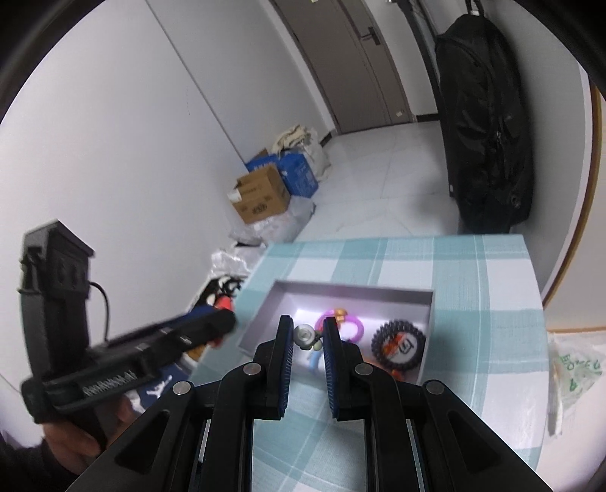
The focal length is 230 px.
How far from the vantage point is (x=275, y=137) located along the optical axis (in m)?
1.55

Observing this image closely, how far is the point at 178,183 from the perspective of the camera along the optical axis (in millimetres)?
962

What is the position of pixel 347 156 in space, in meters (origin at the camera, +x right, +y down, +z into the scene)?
(0.319, -0.873, 1.755)

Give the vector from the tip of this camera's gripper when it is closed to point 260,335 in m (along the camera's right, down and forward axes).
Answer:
(-0.055, 0.046, 0.125)

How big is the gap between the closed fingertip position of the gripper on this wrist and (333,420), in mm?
134

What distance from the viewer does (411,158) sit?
4.438 ft

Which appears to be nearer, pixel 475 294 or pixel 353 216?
pixel 475 294

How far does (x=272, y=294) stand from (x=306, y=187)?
4.059ft

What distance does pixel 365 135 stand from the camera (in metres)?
1.99

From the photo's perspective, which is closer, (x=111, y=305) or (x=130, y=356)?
(x=130, y=356)

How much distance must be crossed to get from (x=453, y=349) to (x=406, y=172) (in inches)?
52.04

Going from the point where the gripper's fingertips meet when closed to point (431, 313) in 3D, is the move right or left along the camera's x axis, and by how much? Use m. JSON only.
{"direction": "right", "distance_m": 0.098}

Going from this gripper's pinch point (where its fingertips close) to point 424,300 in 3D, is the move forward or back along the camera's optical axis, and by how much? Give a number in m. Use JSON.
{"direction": "forward", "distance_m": 0.063}

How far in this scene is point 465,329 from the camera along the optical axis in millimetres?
195

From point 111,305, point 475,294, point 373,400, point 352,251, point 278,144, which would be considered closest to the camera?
point 373,400

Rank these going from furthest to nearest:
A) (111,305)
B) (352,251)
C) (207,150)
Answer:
(207,150) → (111,305) → (352,251)

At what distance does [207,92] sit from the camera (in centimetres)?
99.9

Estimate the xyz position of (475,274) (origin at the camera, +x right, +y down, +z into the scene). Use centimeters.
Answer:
(20.1, 1.5, 22.8)

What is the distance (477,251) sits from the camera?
0.25 meters

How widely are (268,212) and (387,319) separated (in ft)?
3.42

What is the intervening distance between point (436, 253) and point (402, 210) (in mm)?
832

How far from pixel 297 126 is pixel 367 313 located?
1.42 meters

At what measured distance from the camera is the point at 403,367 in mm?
186

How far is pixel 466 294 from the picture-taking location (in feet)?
0.72

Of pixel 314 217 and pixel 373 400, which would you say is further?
pixel 314 217

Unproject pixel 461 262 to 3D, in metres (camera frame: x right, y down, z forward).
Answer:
(0.193, 0.000, 0.250)

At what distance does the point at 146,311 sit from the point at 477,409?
1.14 meters
